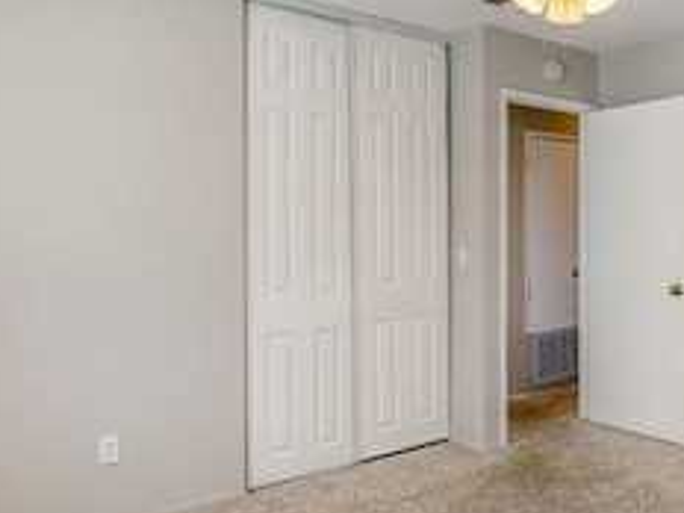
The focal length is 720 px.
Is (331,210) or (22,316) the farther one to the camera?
(331,210)

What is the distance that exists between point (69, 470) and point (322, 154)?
175cm

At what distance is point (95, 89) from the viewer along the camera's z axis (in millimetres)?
3297

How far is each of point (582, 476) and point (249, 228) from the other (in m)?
2.02

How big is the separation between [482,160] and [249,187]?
4.04ft

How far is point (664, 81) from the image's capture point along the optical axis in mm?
3950

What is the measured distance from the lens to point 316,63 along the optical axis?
3.83 meters

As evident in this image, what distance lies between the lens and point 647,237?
3.97 m

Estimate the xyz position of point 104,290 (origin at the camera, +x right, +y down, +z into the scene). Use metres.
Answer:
(-0.89, 0.13, 3.33)

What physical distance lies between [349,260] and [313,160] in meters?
0.55

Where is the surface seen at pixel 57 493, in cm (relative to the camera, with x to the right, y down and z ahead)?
(-103, 92, 326)

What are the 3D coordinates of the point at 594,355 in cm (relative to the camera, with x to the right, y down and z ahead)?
(160, 63, 434)

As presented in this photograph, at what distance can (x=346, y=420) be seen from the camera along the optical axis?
13.0ft

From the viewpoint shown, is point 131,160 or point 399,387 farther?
point 399,387

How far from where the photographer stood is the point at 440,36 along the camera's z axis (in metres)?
4.14

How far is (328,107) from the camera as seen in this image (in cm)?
387

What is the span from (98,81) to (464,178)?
1.84 m

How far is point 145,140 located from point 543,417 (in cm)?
285

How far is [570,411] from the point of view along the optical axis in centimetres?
465

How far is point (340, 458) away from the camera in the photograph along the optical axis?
3.92 m
